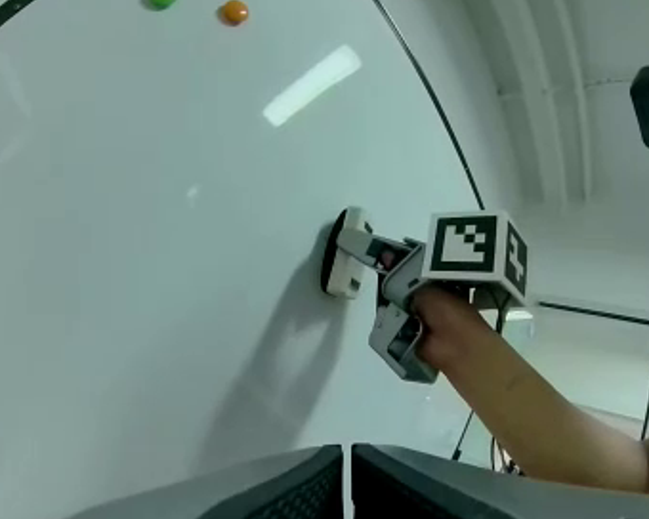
Input: Find which of the spot at pixel column 606, row 378 and the spot at pixel column 205, row 329 lies farther from the camera.
Output: spot at pixel column 606, row 378
Input: What's the depth of the spot at pixel column 380, row 113 in this frame? Give it in inches.
Output: 17.3
Input: Who is nearer to the camera, the spot at pixel column 579, row 344 or the spot at pixel column 352, row 166?
Output: spot at pixel column 352, row 166
Input: I need to know if the spot at pixel column 399, row 86 is closer than 7 inches to the camera. True or false?
Output: false
Input: I want to know how far the spot at pixel column 251, row 218 is from the camera. Give it in inches.
Output: 12.2
